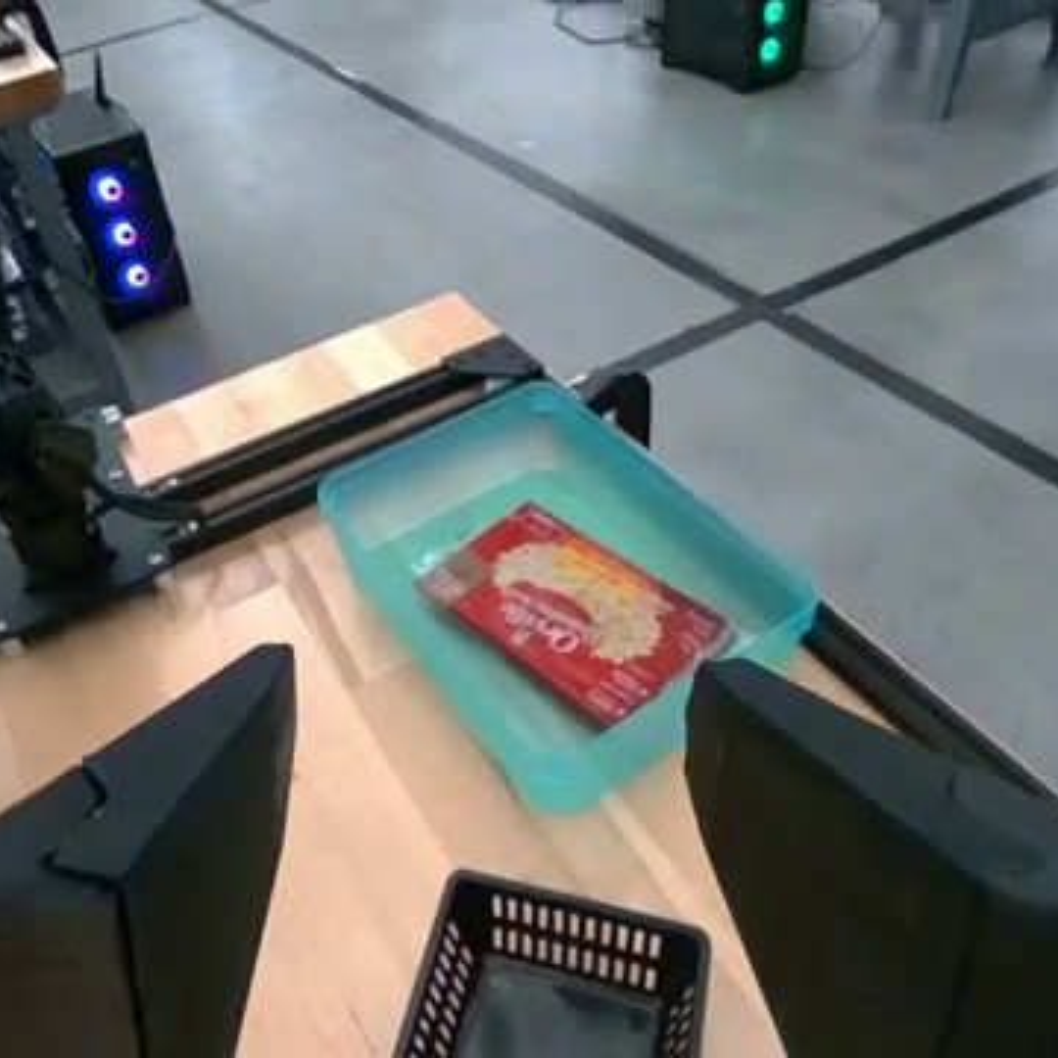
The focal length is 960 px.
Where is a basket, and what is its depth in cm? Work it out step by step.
Position in the image: (559, 974)
Opposite edges: (421, 963), (706, 963)
Span in pixels = 706 - 421 = 285 px
True span ≈ 11.5 cm
Depth = focal length * true span / span in pixels = 960 * 11.5 / 285 = 38.7 cm
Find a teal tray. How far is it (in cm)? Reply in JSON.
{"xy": [524, 451], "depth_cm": 68.2}
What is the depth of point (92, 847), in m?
0.06
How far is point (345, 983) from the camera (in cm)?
44.3
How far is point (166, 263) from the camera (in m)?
2.54
